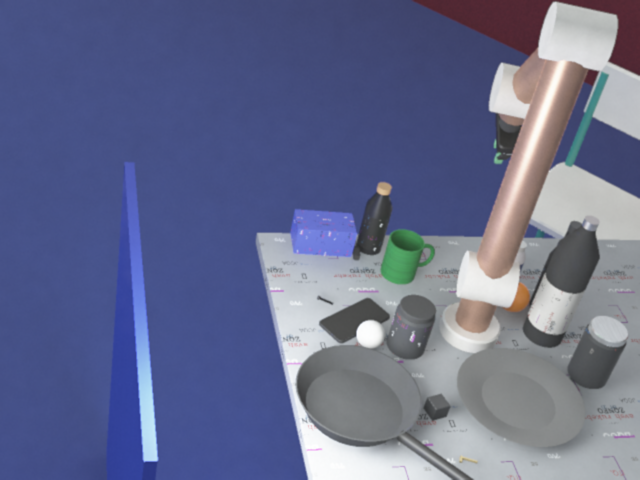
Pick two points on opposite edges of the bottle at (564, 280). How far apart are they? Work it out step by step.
True size ~ 8.3 cm
Edges: (546, 272), (585, 289)
Size in pixels = sqrt((585 - 546)**2 + (289 - 272)**2) = 43 px
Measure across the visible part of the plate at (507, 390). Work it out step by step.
True size ~ 25.7 cm
Edges: (460, 367), (581, 427)
Size in pixels = sqrt((581 - 460)**2 + (427 - 367)**2) = 135 px
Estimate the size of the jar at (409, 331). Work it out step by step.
True size ~ 12.9 cm
Edges: (401, 357), (421, 296)
Size in pixels = sqrt((421 - 401)**2 + (357 - 296)**2) = 64 px
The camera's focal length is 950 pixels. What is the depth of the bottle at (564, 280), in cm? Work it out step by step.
Distance from the camera = focal length * true size / size in pixels = 950 * 8.3 / 43 = 183.4 cm
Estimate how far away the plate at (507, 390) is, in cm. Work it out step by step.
Distance from the camera = focal length * true size / size in pixels = 950 * 25.7 / 135 = 180.9 cm
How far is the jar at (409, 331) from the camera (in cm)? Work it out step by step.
Distance from the camera = focal length * true size / size in pixels = 950 * 12.9 / 64 = 191.5 cm
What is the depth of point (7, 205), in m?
3.315
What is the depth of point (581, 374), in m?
1.935
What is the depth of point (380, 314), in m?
2.007
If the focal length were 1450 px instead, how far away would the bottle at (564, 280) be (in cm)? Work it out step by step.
Distance from the camera = focal length * true size / size in pixels = 1450 * 8.3 / 43 = 279.9 cm
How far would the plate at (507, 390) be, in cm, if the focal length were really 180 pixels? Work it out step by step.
Distance from the camera = focal length * true size / size in pixels = 180 * 25.7 / 135 = 34.3 cm
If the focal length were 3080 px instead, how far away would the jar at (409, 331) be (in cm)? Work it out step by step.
Distance from the camera = focal length * true size / size in pixels = 3080 * 12.9 / 64 = 620.8 cm
